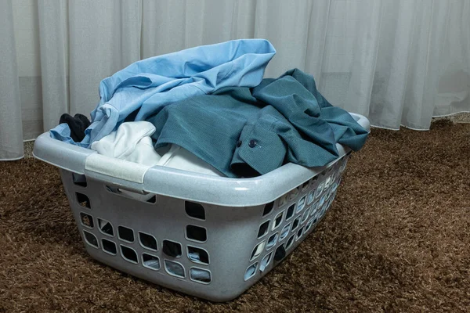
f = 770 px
Q: How far is the spot at (312, 236) located from the light blue shirt at (172, 83)? Measure in cm. Answer in JSON.
A: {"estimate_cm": 43}
Q: What is the direct line distance between the teal folded shirt at (260, 127) and the gray plastic laundry basket at (191, 217)? Measure in cm. Answer in JSON.
A: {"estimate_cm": 20}
Q: What depth would a depth sensor at the camera report for the teal folded shirt at (260, 127)? Measure in cm. Answer in JSON.
A: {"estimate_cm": 133}
Q: What's the z-distance of the light blue shirt at (172, 83) from the camera? Measure in cm. Answer in JSON.
A: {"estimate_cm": 146}
